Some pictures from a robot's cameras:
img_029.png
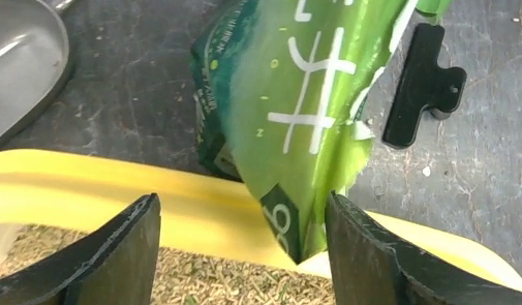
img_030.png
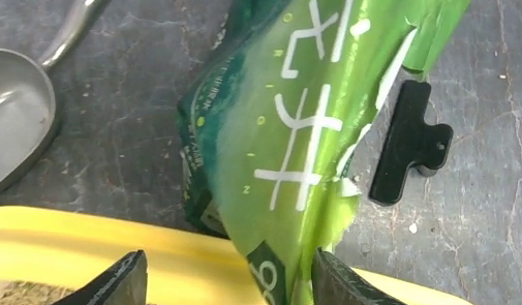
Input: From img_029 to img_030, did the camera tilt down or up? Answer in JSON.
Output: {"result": "up"}
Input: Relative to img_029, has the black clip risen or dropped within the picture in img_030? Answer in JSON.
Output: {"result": "dropped"}
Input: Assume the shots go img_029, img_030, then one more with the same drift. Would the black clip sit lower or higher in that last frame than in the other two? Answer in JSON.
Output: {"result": "lower"}
